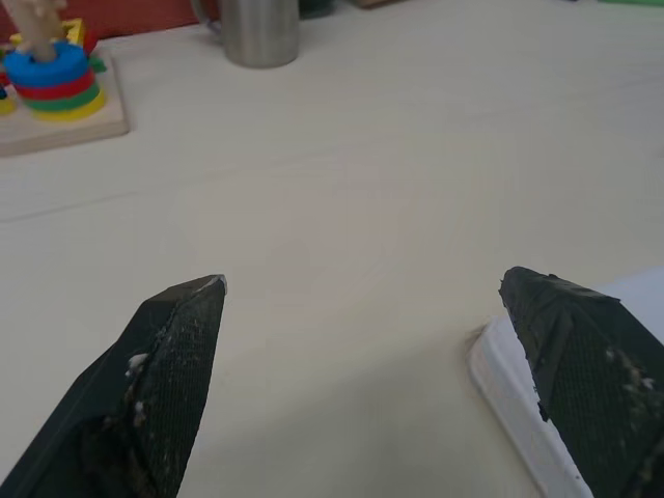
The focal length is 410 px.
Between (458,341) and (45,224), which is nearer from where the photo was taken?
(458,341)

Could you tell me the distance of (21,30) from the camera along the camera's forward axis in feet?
0.862

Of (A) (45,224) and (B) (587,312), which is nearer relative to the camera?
(B) (587,312)

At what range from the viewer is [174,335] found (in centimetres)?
7.0

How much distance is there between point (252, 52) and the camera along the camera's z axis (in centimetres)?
37.4

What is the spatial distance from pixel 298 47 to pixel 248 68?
54 mm

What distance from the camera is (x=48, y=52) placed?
27.6 cm

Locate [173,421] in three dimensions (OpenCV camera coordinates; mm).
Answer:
(-27, 29, 69)

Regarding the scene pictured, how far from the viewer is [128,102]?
13.83 inches

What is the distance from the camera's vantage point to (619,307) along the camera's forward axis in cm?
7.1

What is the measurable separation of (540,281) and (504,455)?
0.107 metres

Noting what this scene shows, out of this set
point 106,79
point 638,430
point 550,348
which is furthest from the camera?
point 106,79

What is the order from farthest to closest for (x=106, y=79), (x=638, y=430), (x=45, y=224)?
(x=106, y=79) → (x=45, y=224) → (x=638, y=430)

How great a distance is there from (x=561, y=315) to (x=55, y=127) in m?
0.342

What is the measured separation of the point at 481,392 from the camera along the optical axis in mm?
181

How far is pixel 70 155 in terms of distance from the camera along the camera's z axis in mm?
299

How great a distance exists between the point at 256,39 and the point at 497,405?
348 millimetres

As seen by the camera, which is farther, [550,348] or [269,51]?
[269,51]

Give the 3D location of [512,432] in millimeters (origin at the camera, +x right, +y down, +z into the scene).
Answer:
(74, 75, 168)

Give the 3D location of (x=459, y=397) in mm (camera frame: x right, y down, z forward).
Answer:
(56, 65, 180)

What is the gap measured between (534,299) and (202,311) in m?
0.071

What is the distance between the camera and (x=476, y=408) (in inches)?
6.94

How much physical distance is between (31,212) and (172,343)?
10.10 inches
